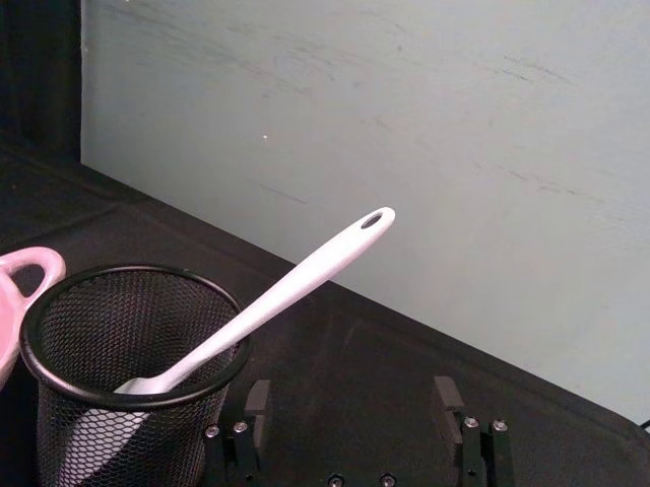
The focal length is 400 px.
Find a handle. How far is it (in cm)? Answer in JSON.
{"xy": [343, 248], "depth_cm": 16.6}
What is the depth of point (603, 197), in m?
0.609
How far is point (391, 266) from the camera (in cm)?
75.6
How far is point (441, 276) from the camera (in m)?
0.735
